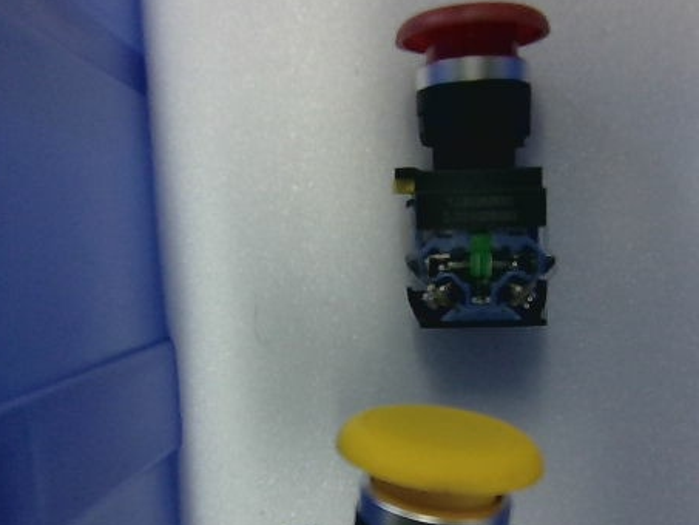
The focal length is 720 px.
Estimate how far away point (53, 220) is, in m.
0.155
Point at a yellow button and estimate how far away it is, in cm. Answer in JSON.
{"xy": [412, 447], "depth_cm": 14.6}
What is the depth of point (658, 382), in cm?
20.9
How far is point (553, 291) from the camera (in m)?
0.208
